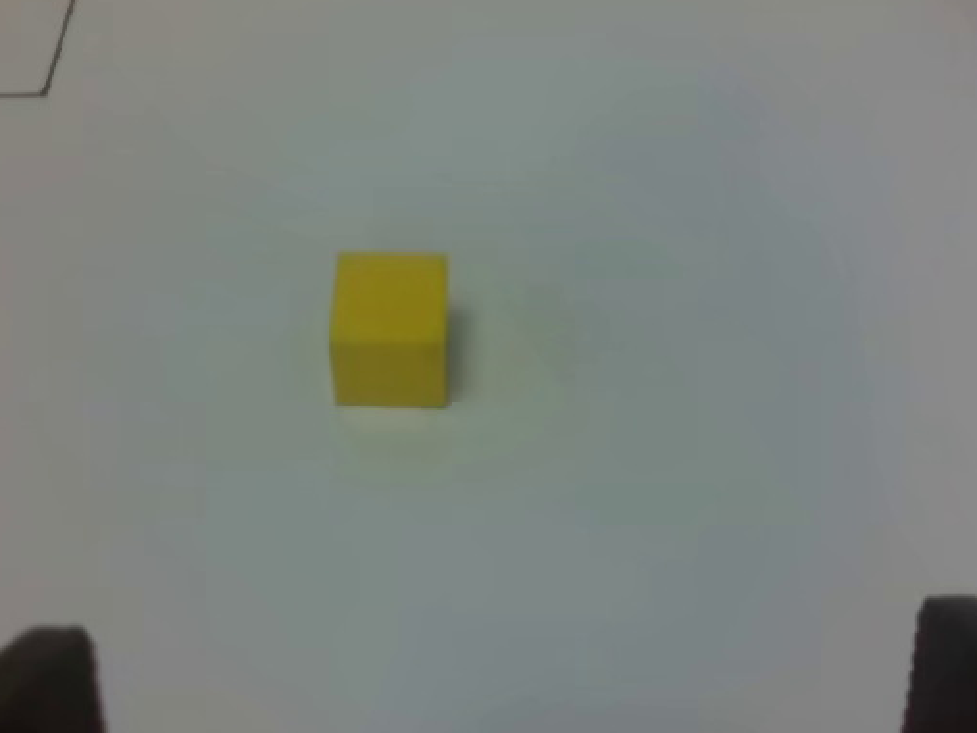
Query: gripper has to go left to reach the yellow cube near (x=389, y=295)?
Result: Yes
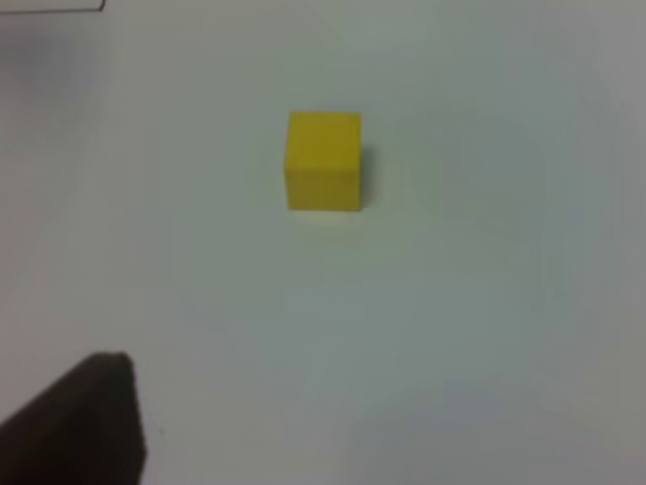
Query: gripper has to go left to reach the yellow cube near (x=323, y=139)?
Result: Yes
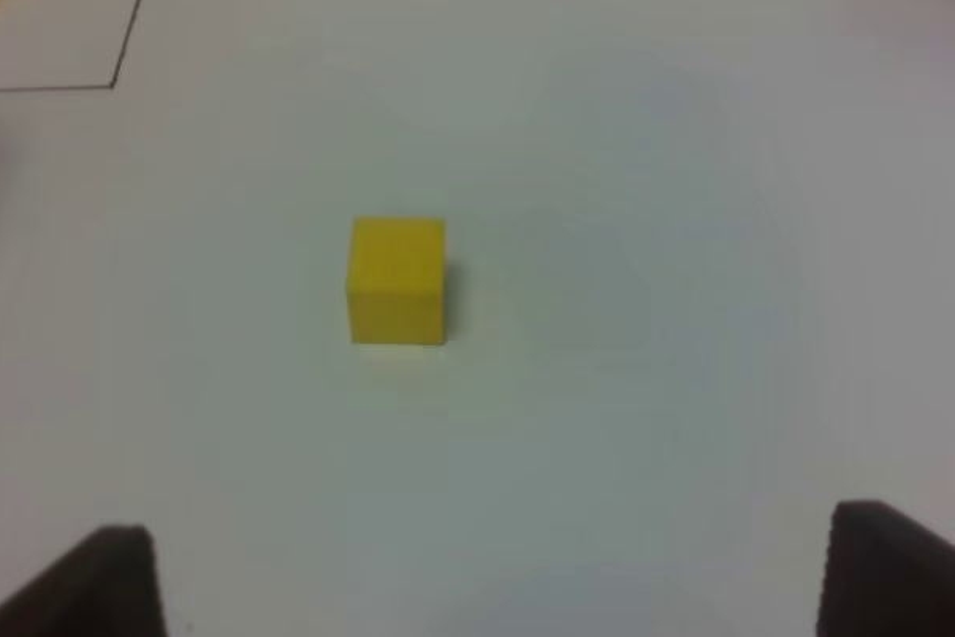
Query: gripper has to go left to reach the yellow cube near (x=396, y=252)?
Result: Yes
